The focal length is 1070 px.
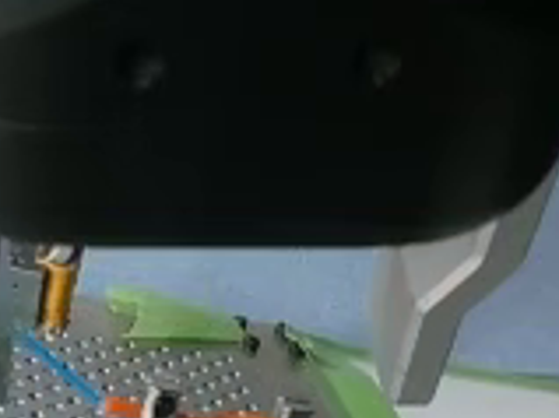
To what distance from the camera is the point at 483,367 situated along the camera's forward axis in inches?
30.00

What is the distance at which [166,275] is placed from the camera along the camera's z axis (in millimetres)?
715

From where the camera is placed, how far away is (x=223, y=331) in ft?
2.18

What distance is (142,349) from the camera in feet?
2.00
